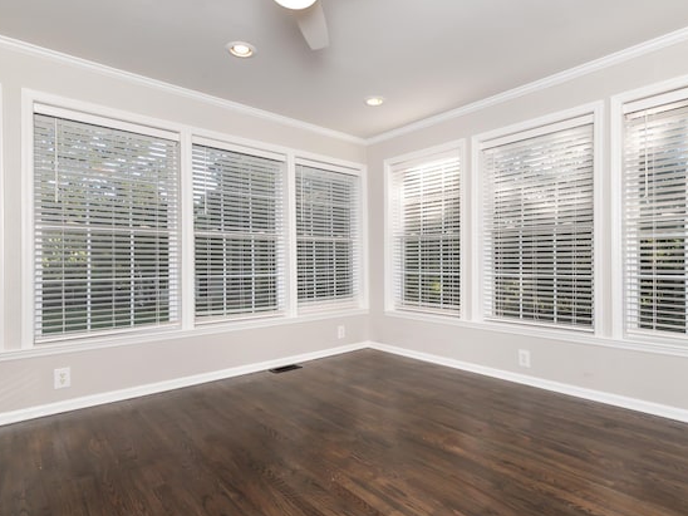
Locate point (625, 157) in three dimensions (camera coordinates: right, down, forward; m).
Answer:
(2.26, -0.80, 3.09)

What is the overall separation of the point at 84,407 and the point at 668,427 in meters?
4.32

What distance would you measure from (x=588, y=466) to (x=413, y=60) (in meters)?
3.06

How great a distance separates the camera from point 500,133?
3888 millimetres

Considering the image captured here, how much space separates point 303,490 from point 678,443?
2335 millimetres

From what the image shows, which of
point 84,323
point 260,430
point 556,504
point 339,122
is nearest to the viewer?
point 556,504

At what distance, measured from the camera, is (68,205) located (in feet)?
10.8

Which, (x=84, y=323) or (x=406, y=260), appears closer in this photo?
(x=84, y=323)

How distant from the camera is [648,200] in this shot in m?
2.97

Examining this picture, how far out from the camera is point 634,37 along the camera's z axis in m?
2.82

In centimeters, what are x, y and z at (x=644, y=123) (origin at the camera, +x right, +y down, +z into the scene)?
(235, -105, 300)

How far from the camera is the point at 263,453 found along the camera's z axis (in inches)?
97.0

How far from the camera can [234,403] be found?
334cm

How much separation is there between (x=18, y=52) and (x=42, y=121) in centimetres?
49

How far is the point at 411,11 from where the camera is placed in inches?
101

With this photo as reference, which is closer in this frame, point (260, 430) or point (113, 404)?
point (260, 430)

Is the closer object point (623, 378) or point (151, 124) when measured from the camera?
point (623, 378)

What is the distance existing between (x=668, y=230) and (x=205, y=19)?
11.9 feet

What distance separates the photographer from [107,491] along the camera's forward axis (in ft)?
6.94

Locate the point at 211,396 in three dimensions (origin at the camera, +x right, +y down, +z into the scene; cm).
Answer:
(-114, 120, 354)

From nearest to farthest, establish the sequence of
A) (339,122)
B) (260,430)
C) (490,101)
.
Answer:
(260,430), (490,101), (339,122)

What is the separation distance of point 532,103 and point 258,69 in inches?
98.5

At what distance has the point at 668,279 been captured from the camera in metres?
2.88
